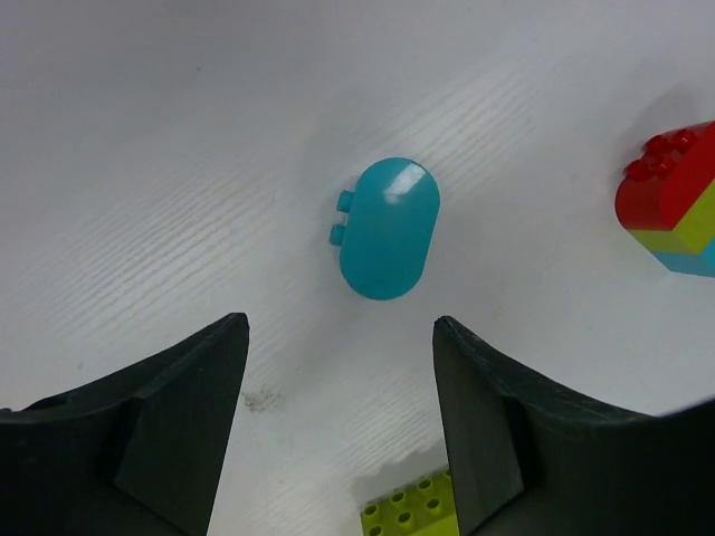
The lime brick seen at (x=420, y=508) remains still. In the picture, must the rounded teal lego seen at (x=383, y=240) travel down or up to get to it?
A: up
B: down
B
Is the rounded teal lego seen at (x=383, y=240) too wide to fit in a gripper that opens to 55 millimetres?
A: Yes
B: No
B
